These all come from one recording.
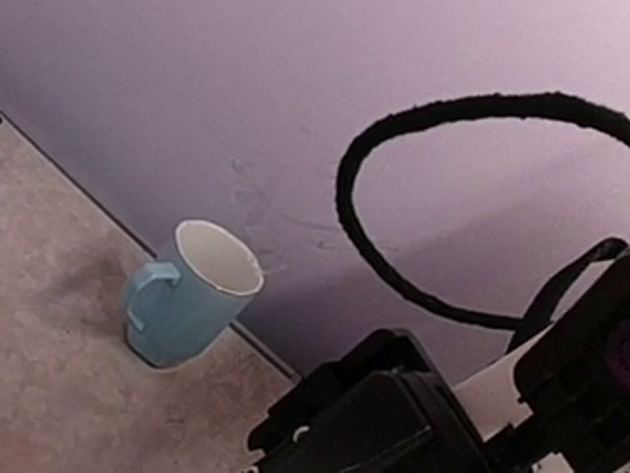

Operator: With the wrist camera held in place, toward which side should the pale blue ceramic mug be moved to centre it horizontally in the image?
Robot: Right
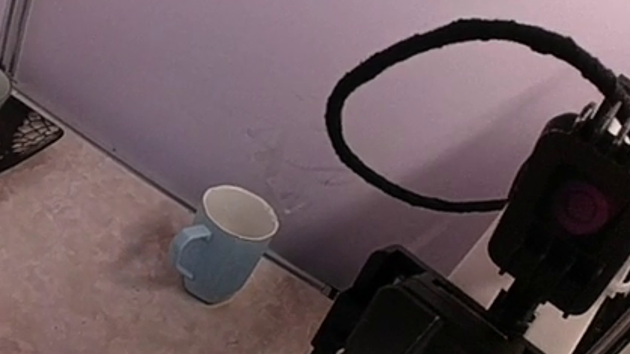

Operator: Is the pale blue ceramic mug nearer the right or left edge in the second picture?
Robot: Left
